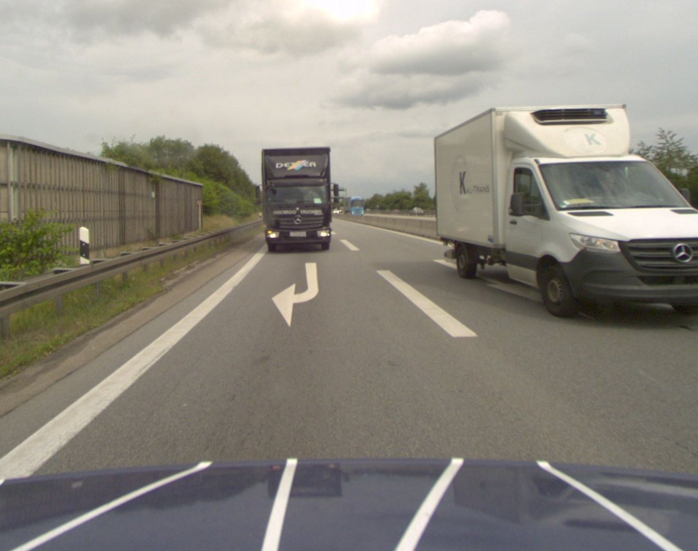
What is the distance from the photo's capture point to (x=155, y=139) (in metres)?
46.3

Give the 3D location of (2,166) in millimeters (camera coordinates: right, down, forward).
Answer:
(-6587, -2043, 8413)

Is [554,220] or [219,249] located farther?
[219,249]

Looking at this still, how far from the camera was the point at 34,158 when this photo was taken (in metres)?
9.25

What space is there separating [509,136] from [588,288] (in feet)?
10.6

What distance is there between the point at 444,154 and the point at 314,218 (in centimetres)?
702

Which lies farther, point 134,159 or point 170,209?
point 170,209

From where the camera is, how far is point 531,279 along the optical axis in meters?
7.69

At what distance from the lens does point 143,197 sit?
1600cm

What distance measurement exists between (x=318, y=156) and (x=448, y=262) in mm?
8518

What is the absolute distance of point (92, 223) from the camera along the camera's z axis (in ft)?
39.6

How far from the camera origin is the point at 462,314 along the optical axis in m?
7.77

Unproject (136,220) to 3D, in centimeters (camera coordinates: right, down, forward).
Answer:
(-709, -180, 1546)

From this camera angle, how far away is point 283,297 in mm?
9149

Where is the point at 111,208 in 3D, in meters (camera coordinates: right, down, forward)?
(-6.88, -1.91, 13.30)

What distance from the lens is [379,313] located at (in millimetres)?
7849

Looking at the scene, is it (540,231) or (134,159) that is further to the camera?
(134,159)

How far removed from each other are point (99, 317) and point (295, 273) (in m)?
5.87

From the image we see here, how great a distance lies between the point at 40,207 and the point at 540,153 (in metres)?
9.98

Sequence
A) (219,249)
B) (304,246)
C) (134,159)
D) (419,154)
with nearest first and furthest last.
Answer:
(419,154) → (134,159) → (219,249) → (304,246)

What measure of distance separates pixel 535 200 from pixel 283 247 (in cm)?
1221

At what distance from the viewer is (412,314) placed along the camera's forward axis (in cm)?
770

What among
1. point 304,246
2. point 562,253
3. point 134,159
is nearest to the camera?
point 562,253
